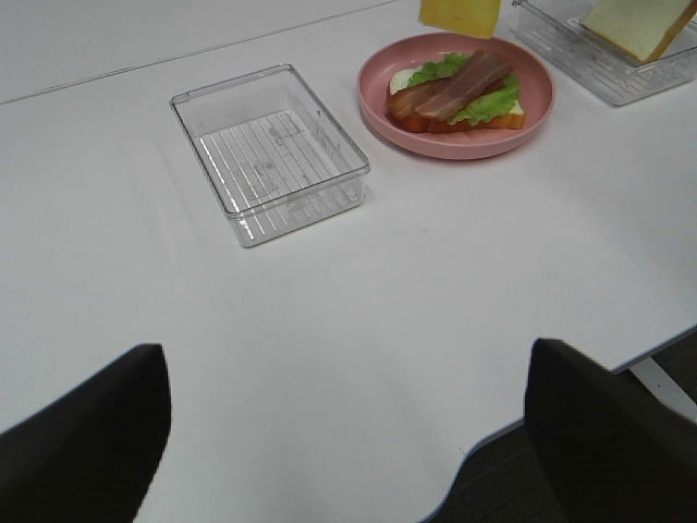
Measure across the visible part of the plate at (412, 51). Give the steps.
Actual size ≈ 20.1 cm
Opposite edges: (358, 85), (551, 108)
Size in pixels = sqrt((551 - 358)^2 + (108 - 85)^2) = 194 px
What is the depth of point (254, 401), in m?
0.38
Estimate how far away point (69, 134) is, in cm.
58.9
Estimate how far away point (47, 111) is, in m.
0.62
